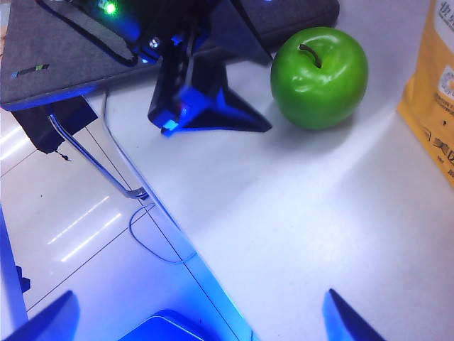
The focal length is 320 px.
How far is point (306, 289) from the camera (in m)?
0.248
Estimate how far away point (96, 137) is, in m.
1.382
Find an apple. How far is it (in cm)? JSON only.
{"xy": [319, 79], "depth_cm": 24.8}
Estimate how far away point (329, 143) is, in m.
0.298
